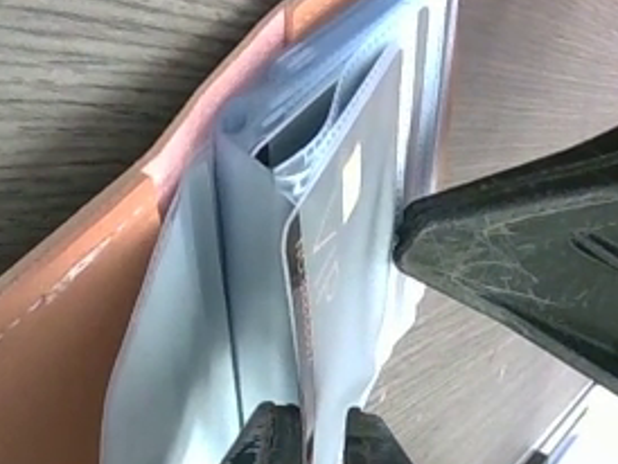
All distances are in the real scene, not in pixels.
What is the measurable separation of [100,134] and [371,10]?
5.5cm

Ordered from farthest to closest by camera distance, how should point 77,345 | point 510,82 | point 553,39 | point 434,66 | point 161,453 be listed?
point 553,39, point 510,82, point 434,66, point 161,453, point 77,345

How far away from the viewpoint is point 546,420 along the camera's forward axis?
0.59 m

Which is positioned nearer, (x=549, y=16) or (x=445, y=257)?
(x=445, y=257)

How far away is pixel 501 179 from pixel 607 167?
21mm

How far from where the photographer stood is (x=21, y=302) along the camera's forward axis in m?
0.11

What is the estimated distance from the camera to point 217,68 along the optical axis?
13.2cm

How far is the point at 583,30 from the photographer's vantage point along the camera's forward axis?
1.056 ft

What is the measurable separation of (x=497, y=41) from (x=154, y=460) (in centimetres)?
15.9

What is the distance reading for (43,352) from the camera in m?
0.11

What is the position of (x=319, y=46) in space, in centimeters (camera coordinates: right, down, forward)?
(0.2, -2.9, 14.4)

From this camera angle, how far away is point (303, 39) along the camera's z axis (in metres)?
0.14

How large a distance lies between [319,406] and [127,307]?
50 millimetres

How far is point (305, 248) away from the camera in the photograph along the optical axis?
138mm

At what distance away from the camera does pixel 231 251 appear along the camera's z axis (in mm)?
137

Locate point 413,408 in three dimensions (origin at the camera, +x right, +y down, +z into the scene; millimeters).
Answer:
(36, 60, 296)

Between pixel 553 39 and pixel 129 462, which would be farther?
pixel 553 39

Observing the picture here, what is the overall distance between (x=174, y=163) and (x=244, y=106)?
1.4cm

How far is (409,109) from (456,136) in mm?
77

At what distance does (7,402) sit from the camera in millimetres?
109

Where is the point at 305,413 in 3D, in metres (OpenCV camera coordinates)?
(-0.001, 0.031, 0.151)

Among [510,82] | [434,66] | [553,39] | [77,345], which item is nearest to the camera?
[77,345]
